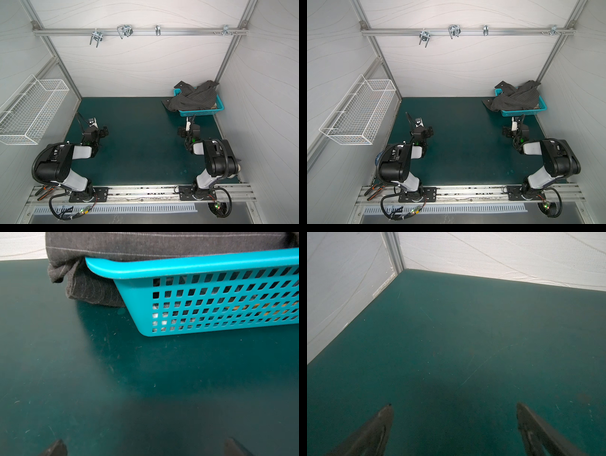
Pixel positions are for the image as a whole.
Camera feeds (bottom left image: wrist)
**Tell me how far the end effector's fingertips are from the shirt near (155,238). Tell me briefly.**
Something like 14.3 centimetres.

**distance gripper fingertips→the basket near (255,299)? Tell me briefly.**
Estimated at 17.6 centimetres.

